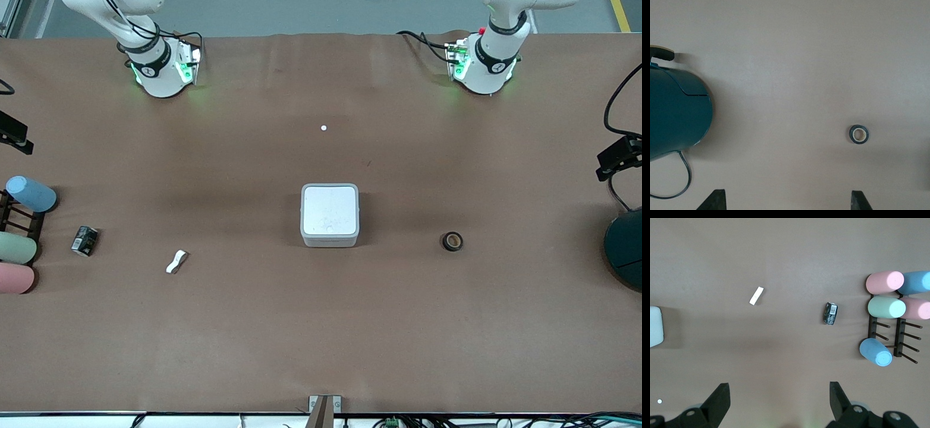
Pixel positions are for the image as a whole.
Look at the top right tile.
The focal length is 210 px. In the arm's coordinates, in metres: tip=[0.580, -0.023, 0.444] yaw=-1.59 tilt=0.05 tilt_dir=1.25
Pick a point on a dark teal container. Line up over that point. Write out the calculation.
Dark teal container: at (663, 119)
Where the gripper would land: (805, 133)
Offset right in the picture ≈ -0.270 m
Offset up in the picture ≈ 0.057 m
Picture right, in the arm's axes = (cos(yaw), sin(yaw)) = (cos(-1.59), sin(-1.59)) = (-0.019, -1.000)
Picture up, in the arm's axes = (-sin(yaw), cos(yaw)) = (1.000, -0.019)
Move = offset right * picture right + offset up * picture up = -0.270 * (-0.019, -1.000) + 0.057 * (1.000, -0.019) = (0.062, 0.269) m
Target = tip + move = (0.580, -0.023) + (0.062, 0.269) = (0.642, 0.246) m
Length of the move = sqrt(0.062^2 + 0.269^2) = 0.276 m
Lined up to begin with (within 0.02 m)? 0.276 >= 0.02, so no
